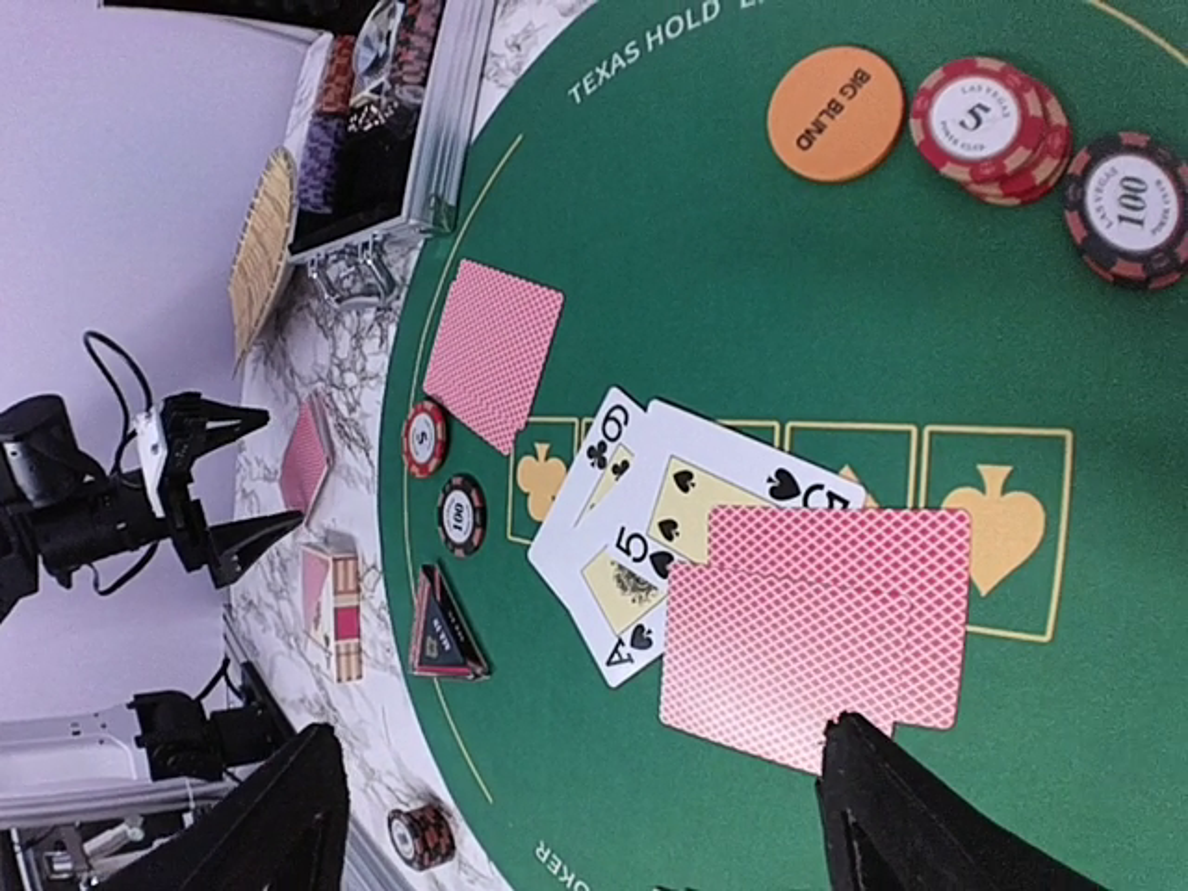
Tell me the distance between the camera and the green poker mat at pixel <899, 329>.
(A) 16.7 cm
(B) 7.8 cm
A
